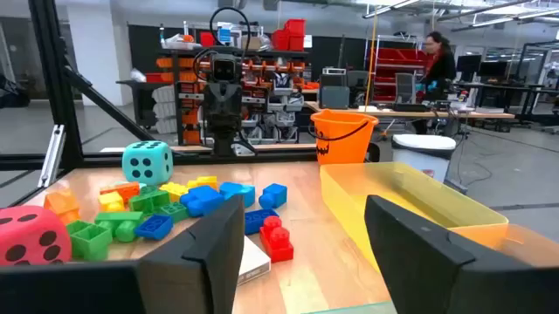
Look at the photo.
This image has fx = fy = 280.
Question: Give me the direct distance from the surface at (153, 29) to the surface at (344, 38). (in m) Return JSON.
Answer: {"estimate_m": 3.01}

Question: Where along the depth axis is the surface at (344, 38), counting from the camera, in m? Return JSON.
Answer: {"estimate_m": 4.72}

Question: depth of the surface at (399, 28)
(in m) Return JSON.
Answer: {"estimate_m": 5.06}

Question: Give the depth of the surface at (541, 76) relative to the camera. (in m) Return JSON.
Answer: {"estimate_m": 4.79}

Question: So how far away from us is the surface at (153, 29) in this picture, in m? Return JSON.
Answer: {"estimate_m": 4.12}

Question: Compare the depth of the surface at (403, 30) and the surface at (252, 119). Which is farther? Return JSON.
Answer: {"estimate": "surface at (403, 30)"}

